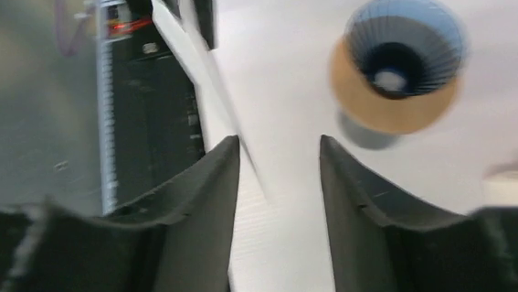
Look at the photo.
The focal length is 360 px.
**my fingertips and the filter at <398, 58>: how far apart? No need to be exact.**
Approx. 24 centimeters

